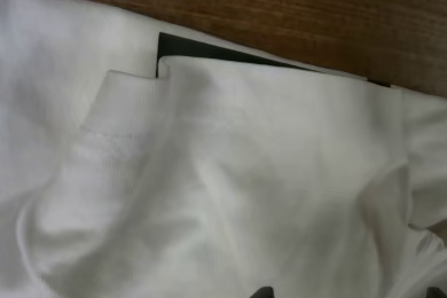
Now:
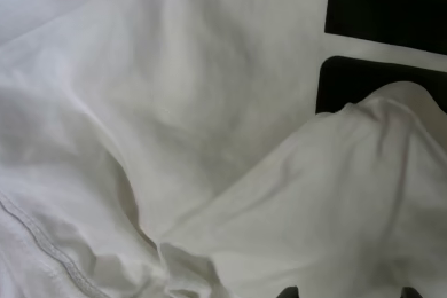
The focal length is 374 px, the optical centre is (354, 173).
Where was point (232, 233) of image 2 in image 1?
out of view
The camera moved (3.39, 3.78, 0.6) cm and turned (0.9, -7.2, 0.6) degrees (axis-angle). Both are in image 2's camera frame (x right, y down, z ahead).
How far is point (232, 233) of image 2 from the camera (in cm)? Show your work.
Same point in image 1: out of view, so can't triangulate
Estimated depth ≈ 16.4 cm
